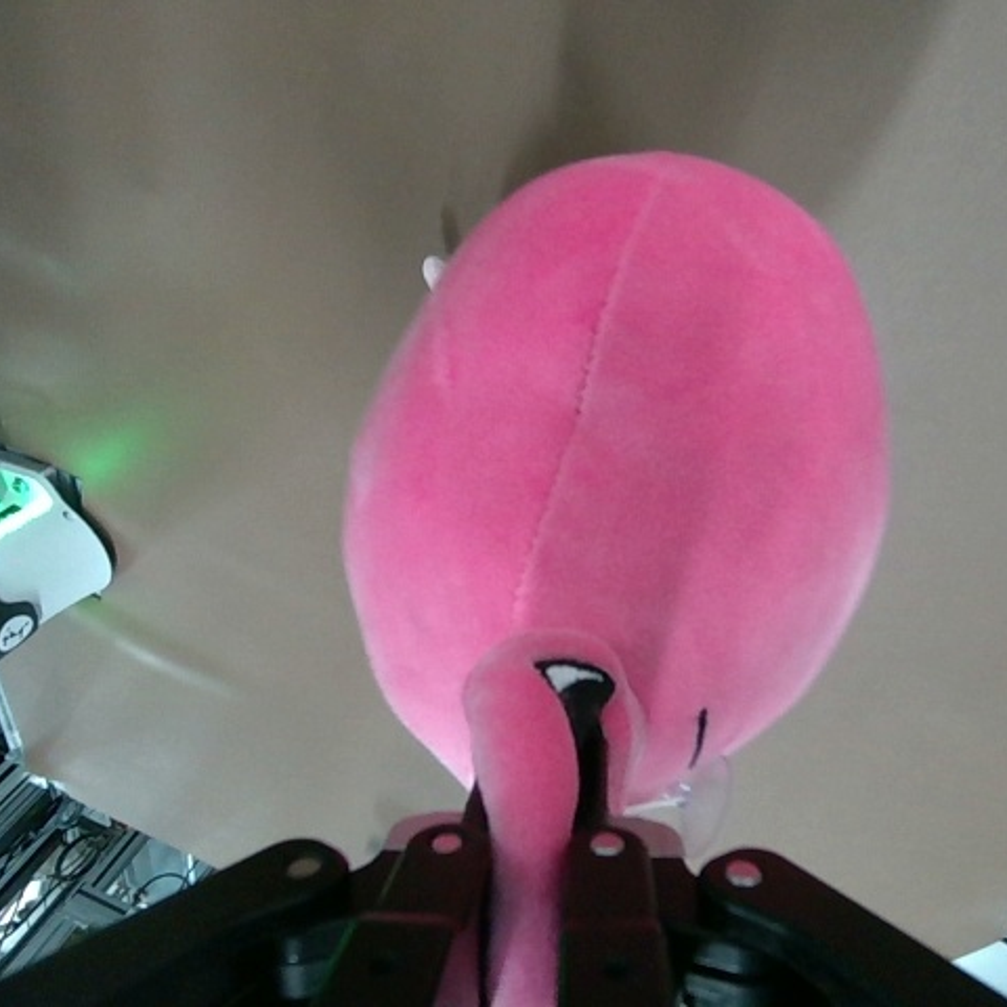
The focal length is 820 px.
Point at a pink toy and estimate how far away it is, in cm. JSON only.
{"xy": [617, 473], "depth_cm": 15.9}
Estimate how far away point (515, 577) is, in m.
0.15
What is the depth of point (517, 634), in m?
0.14
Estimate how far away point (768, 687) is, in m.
0.18
